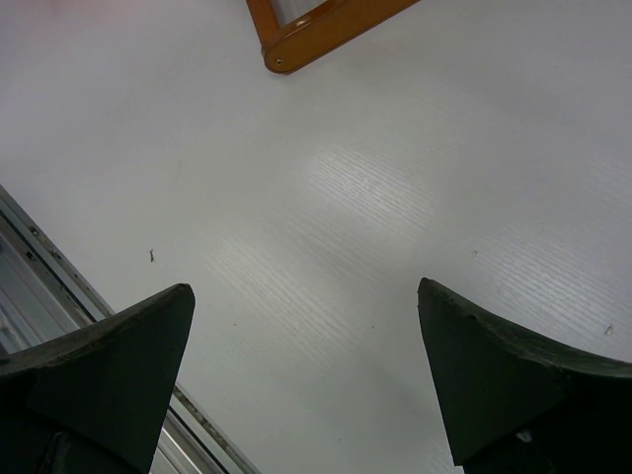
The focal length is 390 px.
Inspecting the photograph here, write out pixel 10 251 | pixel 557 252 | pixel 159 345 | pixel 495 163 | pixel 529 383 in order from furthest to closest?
pixel 10 251 → pixel 495 163 → pixel 557 252 → pixel 159 345 → pixel 529 383

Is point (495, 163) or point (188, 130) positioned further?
point (188, 130)

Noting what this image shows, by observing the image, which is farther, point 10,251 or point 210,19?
point 10,251

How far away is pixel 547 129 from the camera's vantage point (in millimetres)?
265

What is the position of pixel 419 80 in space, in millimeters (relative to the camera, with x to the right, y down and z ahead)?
(79, -124, 302)

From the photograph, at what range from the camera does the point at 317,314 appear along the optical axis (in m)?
0.31

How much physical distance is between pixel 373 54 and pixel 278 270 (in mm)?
194

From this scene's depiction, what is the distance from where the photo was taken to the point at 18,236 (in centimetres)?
45.6

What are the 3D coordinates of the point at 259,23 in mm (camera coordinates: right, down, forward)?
(-51, -186, 333)

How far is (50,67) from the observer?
1.549 ft

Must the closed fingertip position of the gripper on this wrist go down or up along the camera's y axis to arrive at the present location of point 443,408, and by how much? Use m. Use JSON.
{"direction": "down", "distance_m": 0.033}

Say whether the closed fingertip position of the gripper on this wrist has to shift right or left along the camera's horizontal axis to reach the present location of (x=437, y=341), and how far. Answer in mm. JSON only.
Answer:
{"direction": "right", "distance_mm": 43}

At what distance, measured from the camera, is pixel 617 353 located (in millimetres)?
236

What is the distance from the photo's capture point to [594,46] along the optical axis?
260mm

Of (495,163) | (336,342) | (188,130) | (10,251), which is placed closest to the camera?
(495,163)

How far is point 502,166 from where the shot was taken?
0.27m

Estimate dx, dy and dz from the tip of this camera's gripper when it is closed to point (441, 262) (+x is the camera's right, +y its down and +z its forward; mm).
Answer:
(94, -3, 130)

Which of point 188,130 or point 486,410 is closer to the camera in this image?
point 486,410

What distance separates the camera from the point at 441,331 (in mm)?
119

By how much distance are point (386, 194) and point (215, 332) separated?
7.40 inches

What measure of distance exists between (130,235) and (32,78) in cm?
27.7

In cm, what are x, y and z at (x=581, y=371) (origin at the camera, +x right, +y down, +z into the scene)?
(4.2, 2.1, 6.1)

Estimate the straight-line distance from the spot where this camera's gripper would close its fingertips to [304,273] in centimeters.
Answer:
16.8

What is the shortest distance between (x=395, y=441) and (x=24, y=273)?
1.446 ft

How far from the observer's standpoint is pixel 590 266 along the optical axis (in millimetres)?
246

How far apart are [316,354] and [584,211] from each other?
21.2 centimetres

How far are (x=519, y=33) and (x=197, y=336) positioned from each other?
35.3cm
